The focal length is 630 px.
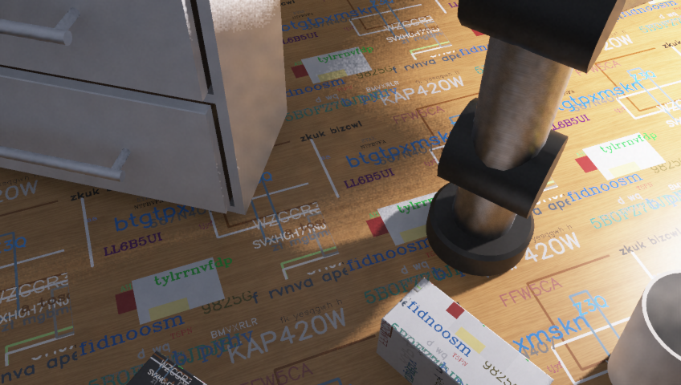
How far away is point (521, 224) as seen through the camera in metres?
0.61

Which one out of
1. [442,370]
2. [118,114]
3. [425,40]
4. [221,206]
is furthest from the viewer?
[425,40]

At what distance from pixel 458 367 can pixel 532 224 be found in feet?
0.63

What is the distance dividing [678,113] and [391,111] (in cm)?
35.1

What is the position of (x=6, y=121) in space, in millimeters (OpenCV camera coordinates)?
(-323, -69, 605)

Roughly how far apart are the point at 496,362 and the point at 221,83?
0.31 m

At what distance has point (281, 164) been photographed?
0.70 metres

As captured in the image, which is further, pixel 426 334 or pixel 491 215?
pixel 491 215

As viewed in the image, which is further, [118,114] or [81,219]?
[81,219]

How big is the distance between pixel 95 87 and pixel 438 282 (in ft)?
1.19

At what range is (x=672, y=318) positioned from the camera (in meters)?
0.53

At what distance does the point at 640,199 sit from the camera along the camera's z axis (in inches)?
26.80

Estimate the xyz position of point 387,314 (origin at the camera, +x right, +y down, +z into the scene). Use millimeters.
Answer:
(39, 101, 513)

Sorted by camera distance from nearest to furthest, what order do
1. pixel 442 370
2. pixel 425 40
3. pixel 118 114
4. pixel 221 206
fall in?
pixel 442 370 < pixel 118 114 < pixel 221 206 < pixel 425 40

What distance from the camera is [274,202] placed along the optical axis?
66.8 centimetres

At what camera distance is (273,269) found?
0.62m

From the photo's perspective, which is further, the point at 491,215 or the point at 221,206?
the point at 221,206

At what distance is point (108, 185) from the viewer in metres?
0.65

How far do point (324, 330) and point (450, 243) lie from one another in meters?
0.15

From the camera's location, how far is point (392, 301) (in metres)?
0.60

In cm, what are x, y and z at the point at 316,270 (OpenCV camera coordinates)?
(-2.4, 7.7, 61.7)

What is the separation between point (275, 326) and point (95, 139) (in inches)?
9.67

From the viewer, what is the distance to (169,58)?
489 mm
